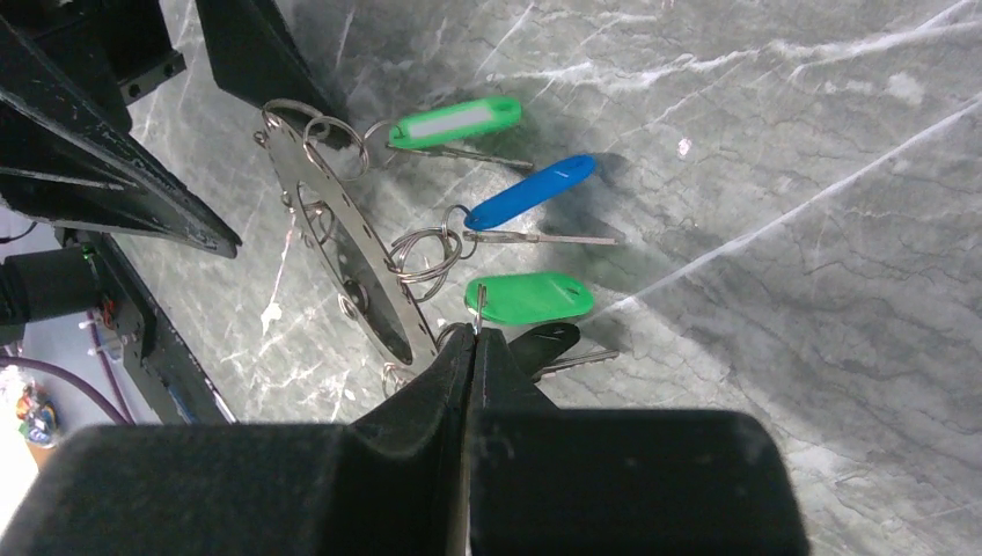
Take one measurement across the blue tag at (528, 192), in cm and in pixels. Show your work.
Actual span ≈ 4.9 cm
Edge pixels: (465, 226), (595, 158)
Span in the image = √((595 - 465)² + (226 - 158)²) = 147 px
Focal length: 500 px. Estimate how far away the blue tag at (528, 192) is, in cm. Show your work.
Depth = focal length · actual span / span in the image = 500 · 4.9 / 147 = 16.7 cm
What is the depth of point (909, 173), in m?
0.126
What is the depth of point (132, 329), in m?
0.464
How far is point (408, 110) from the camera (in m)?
0.220
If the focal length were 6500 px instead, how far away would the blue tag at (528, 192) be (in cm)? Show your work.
Depth = focal length · actual span / span in the image = 6500 · 4.9 / 147 = 216.7 cm
